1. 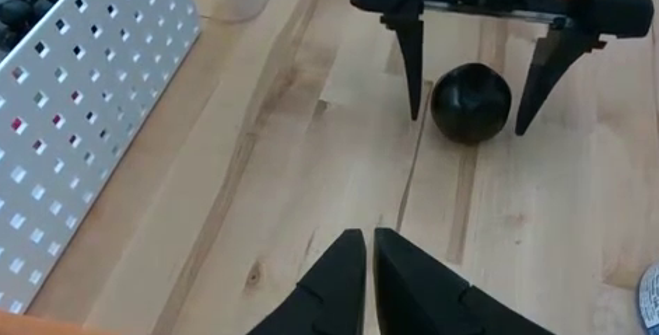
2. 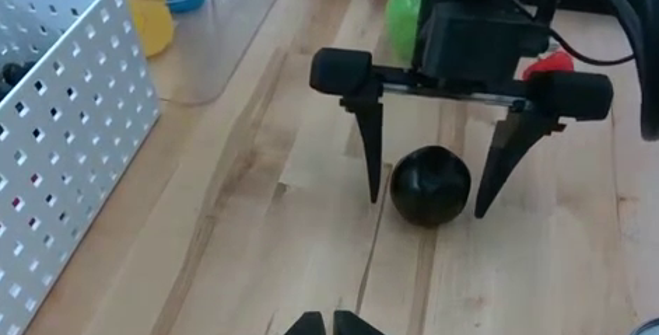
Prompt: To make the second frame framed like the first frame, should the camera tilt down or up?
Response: down

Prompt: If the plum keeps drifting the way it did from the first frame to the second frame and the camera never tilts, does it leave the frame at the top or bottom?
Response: bottom

